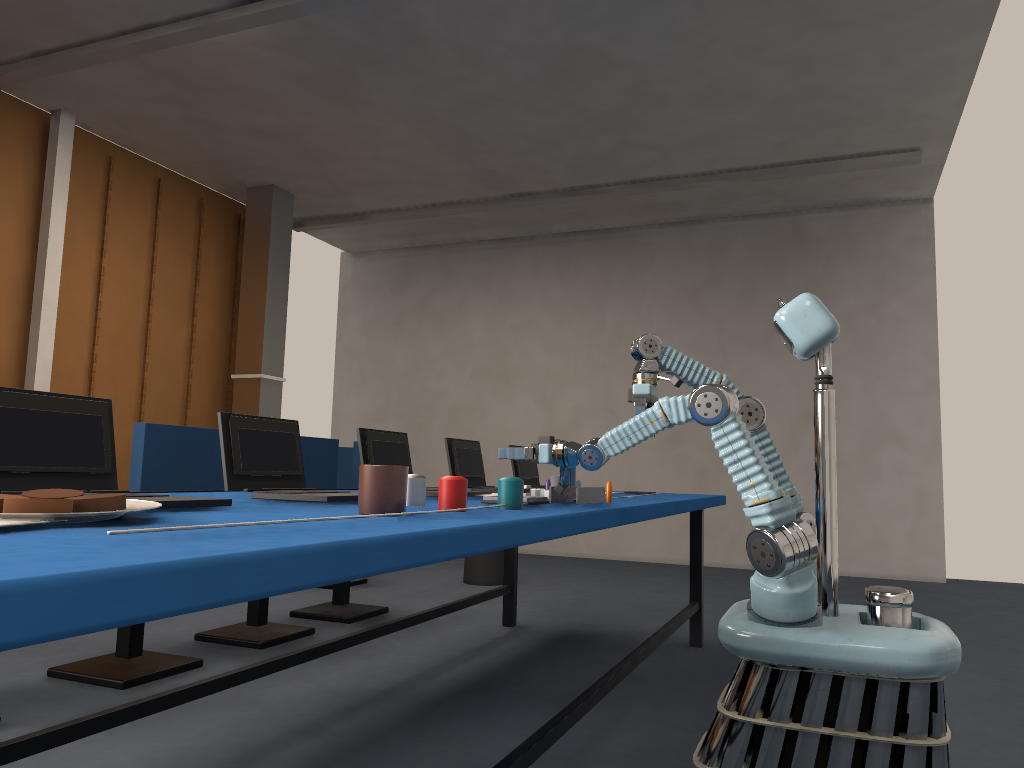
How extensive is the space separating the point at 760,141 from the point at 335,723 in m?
5.15

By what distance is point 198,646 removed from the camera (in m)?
3.58

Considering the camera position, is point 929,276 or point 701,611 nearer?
point 701,611

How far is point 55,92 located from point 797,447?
21.708 feet

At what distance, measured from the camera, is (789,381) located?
733.3 cm

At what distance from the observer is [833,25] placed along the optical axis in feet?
14.56

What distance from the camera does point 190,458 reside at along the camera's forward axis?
310.0 cm

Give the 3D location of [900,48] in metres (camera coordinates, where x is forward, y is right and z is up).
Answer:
(4.652, 2.296, 1.983)

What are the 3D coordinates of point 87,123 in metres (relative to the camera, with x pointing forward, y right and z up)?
(6.004, -3.238, 1.987)

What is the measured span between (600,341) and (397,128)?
315.2 cm

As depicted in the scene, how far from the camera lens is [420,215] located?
7.70 meters

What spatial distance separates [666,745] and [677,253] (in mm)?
6071

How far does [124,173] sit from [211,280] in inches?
48.65

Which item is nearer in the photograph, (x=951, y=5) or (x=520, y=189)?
(x=951, y=5)

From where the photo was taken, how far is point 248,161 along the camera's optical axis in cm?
666.4

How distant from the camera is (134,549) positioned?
763 mm

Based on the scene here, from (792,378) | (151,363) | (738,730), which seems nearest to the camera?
(738,730)

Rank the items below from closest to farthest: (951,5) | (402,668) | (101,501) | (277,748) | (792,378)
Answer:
1. (101,501)
2. (277,748)
3. (402,668)
4. (951,5)
5. (792,378)

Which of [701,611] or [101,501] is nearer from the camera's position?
[101,501]

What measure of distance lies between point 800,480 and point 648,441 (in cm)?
144.6

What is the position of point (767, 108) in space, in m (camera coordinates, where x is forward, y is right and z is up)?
(5.450, 1.769, 1.907)

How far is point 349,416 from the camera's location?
9123 mm

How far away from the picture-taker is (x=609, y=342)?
803.7 centimetres
